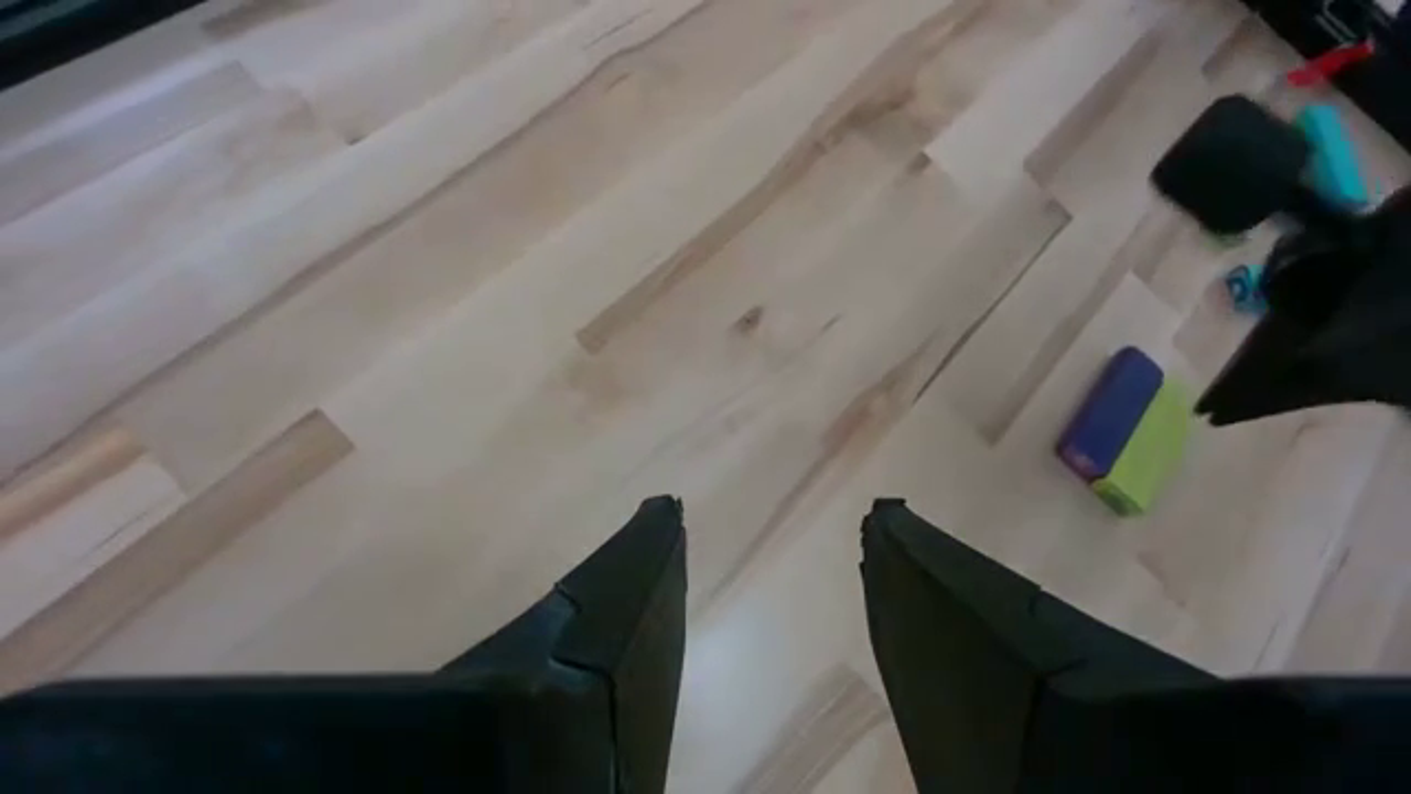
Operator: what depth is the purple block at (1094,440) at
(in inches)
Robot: 13.8 inches
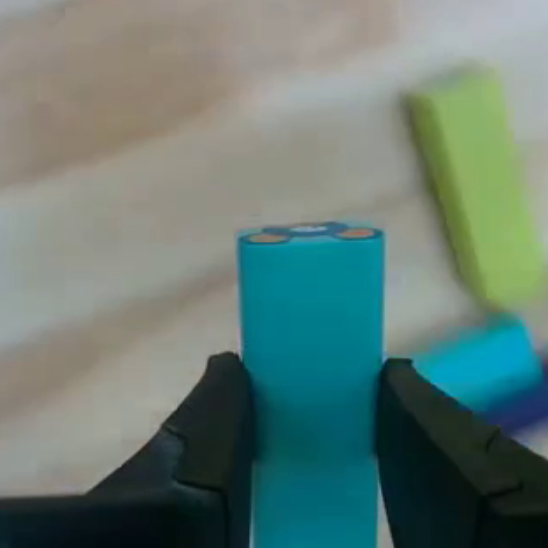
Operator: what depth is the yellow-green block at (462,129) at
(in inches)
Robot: 6.6 inches
